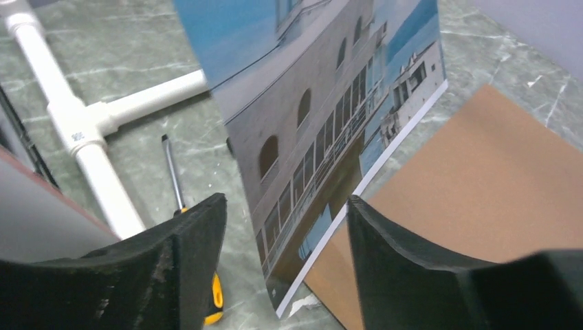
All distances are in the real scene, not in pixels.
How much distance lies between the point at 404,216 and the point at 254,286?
17.5 cm

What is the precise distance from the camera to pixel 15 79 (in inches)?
13.39

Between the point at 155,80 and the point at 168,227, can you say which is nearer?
the point at 168,227

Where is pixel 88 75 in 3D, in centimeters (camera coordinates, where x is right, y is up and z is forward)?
(-25.2, 10.7, 35.7)

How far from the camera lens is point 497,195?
0.359 meters

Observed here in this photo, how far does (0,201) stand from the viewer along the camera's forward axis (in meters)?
0.079

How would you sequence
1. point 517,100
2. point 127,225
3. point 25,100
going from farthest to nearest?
point 517,100 > point 25,100 > point 127,225

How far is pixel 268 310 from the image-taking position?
0.268 meters

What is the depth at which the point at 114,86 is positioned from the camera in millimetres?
355

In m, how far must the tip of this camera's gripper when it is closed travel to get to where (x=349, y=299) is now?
0.180

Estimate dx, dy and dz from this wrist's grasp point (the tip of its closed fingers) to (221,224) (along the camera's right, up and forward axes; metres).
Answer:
(-0.030, -0.010, -0.010)

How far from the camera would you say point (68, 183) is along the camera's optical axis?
29.3 centimetres

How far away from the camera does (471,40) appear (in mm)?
505

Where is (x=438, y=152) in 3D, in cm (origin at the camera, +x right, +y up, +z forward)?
(18.0, 1.4, 37.8)

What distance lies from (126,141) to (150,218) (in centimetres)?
9.5

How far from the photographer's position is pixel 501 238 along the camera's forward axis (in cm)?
33.3

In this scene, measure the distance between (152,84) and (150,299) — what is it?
349 mm

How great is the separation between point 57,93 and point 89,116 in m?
0.046

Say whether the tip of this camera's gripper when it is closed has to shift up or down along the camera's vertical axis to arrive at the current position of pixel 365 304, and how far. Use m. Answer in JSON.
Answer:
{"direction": "down", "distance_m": 0.033}

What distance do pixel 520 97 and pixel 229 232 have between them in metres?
0.473

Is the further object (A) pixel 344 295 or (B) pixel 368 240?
(A) pixel 344 295

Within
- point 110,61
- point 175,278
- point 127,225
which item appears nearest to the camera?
point 175,278

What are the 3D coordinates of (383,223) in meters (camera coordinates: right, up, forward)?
(0.030, -0.021, 0.103)

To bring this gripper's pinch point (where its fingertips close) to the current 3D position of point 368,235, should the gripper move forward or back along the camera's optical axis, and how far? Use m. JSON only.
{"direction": "back", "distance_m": 0.044}

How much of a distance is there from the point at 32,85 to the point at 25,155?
0.314 ft

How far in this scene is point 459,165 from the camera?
373 millimetres

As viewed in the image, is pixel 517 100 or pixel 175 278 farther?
pixel 517 100
